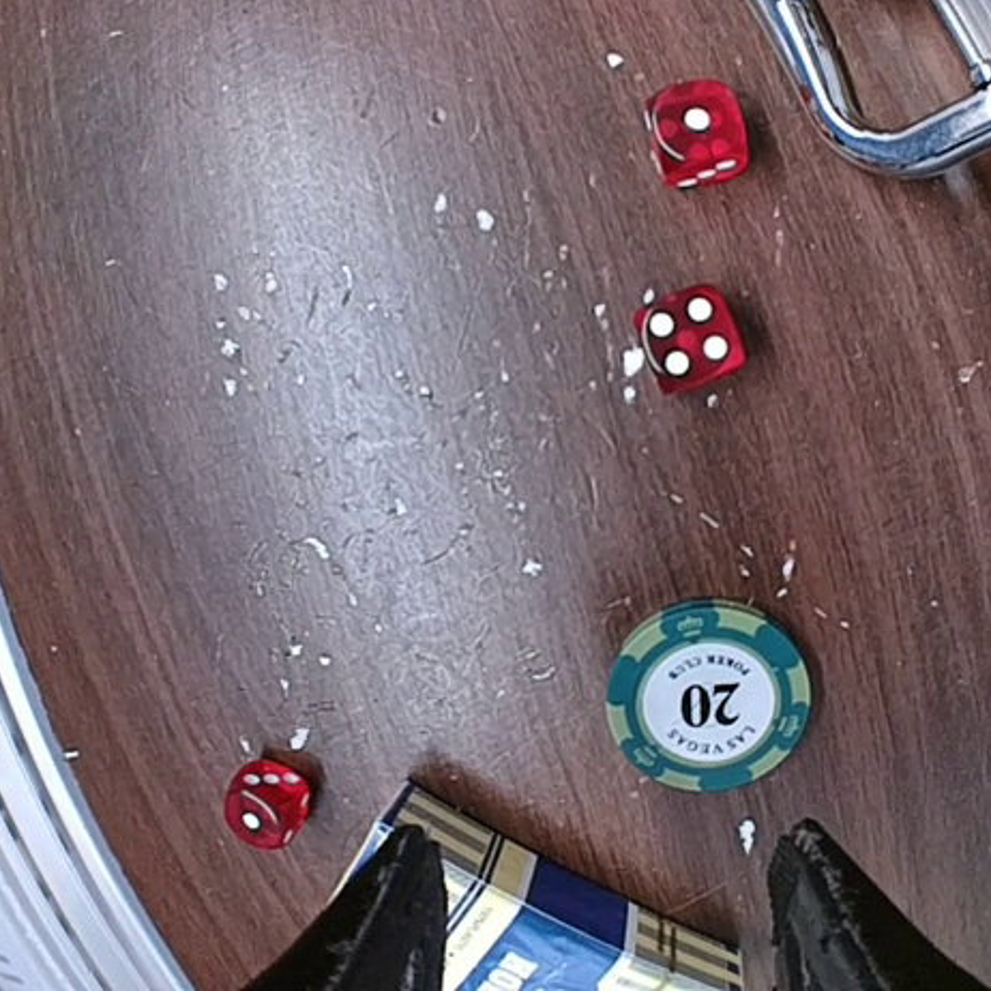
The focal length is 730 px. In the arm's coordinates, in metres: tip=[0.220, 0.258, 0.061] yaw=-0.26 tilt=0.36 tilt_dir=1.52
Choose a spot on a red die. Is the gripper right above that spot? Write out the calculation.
Red die: at (696, 121)
Spot straight below the gripper: (622, 734)
Offset right in the picture ≈ 0.016 m
Offset up in the picture ≈ 0.113 m
Picture right, in the arm's axes = (cos(yaw), sin(yaw)) = (cos(-0.26), sin(-0.26)) = (0.966, -0.257)
Picture up, in the arm's axes = (-sin(yaw), cos(yaw)) = (0.257, 0.966)
Move = offset right · picture right + offset up · picture up = 0.016 · (0.966, -0.257) + 0.113 · (0.257, 0.966) = (0.044, 0.105) m
Goal = tip + move = (0.220, 0.258) + (0.044, 0.105) = (0.264, 0.363) m
Length of the move = √(0.044² + 0.105²) = 0.114 m
Lined up (within 0.02 m)? 0.114 ≥ 0.02, so no
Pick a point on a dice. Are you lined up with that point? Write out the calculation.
Dice: at (267, 796)
Spot straight below the gripper: (622, 734)
Offset right in the picture ≈ -0.080 m
Offset up in the picture ≈ -0.019 m
Picture right, in the arm's axes = (cos(yaw), sin(yaw)) = (cos(-0.26), sin(-0.26)) = (0.966, -0.257)
Picture up, in the arm's axes = (-sin(yaw), cos(yaw)) = (0.257, 0.966)
Move = offset right · picture right + offset up · picture up = -0.080 · (0.966, -0.257) + (-0.019) · (0.257, 0.966) = (-0.082, 0.002) m
Goal = tip + move = (0.220, 0.258) + (-0.082, 0.002) = (0.138, 0.260) m
Length of the move = √((-0.082)² + 0.002²) = 0.082 m
Lined up (within 0.02 m)? 0.082 ≥ 0.02, so no
